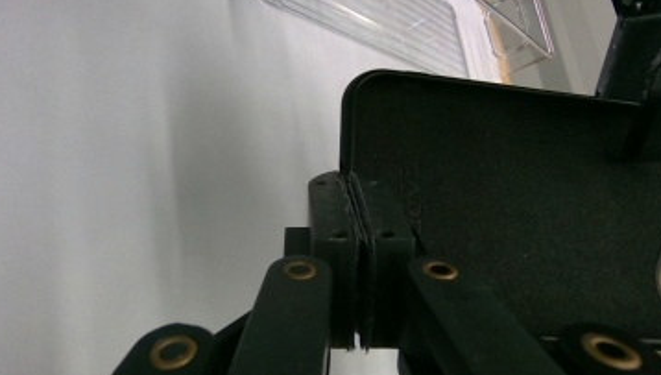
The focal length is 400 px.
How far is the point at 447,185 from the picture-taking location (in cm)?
14.4

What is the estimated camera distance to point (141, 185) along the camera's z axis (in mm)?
148

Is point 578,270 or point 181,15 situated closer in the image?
point 578,270

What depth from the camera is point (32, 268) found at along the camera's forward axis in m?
0.118

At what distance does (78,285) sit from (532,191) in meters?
0.159

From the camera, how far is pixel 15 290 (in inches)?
4.48

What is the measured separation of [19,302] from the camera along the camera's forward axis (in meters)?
0.114

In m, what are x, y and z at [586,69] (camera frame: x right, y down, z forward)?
(0.806, -0.374, 1.296)

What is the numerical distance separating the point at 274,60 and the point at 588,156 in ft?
0.497

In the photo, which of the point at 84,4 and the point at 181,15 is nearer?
the point at 84,4

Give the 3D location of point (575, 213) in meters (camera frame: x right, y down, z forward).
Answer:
(0.088, 0.009, 0.149)

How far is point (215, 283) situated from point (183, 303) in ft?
0.049

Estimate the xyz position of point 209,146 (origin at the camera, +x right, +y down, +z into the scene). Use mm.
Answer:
(-53, -18, 173)

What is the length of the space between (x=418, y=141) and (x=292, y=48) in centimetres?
11.4

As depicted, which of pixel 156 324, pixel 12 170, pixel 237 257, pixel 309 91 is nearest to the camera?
pixel 12 170

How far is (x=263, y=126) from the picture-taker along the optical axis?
0.198m

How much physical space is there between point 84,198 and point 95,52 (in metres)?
0.057

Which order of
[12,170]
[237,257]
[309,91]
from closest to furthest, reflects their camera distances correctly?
[12,170], [237,257], [309,91]

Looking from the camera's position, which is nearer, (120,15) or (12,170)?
(12,170)

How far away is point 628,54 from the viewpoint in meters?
0.143

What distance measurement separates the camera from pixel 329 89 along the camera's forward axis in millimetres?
241

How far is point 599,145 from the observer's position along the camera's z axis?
0.157 metres

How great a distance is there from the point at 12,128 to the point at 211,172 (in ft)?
0.234
